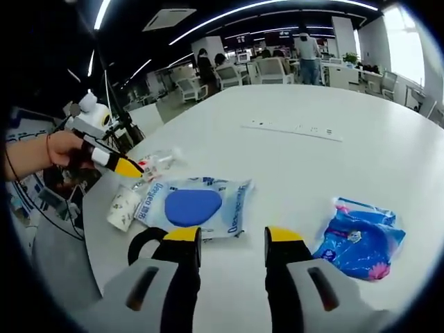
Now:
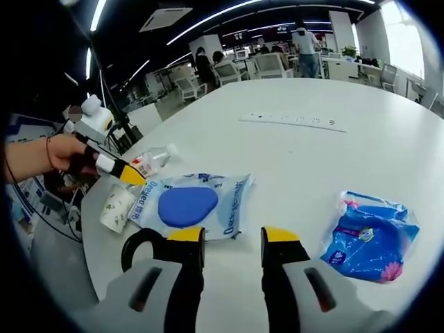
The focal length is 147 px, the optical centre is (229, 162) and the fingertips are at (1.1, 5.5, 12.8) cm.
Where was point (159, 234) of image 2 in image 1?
[166, 232]
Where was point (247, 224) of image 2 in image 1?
[249, 224]
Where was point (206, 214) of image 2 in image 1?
[211, 214]
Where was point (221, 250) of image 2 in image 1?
[225, 247]
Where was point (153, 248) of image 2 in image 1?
[158, 246]
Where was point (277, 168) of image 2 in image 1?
[276, 174]
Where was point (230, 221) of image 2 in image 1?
[234, 221]
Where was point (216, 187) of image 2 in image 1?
[220, 190]
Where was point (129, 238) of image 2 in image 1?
[135, 236]
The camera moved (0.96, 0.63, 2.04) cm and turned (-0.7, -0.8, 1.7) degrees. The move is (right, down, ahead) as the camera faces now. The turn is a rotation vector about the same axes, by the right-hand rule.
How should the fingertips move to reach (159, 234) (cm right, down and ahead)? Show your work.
In image 1: (166, 232)
Lens distortion: too large to triangulate
Estimated depth ≈ 16.9 cm
Right of the camera ≈ -9.7 cm
Down from the camera ≈ 10.0 cm
Offset = (right, down, depth) − fingertips = (-9.7, 10.0, 16.9) − (1.1, 5.5, 12.8) = (-10.8, 4.5, 4.1) cm
Would the fingertips close on that exact spot? no
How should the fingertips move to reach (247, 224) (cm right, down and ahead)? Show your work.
In image 1: (249, 224)
Lens distortion: small
With the camera's turn undone = (249, 224) rotated by (0.7, 0.8, -1.7) degrees = (253, 221)
Parallax in x = 253 − 247 = 6 px, too small to triangulate
Estimated depth ≈ 17.2 cm
Right of the camera ≈ 2.4 cm
Down from the camera ≈ 7.8 cm
Offset = (right, down, depth) − fingertips = (2.4, 7.8, 17.2) − (1.1, 5.5, 12.8) = (1.3, 2.3, 4.4) cm
Would the fingertips close on that exact spot? no
